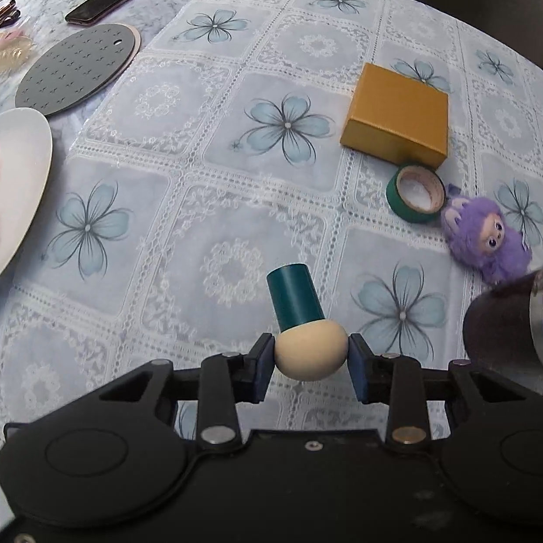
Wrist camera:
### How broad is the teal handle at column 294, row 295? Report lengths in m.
0.022 m

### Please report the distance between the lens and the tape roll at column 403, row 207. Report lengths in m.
0.244 m

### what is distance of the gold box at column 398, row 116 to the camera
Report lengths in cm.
23.9 cm

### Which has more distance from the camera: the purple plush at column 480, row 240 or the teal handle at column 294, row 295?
The purple plush

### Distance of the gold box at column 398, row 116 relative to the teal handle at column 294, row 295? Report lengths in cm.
17.7 cm

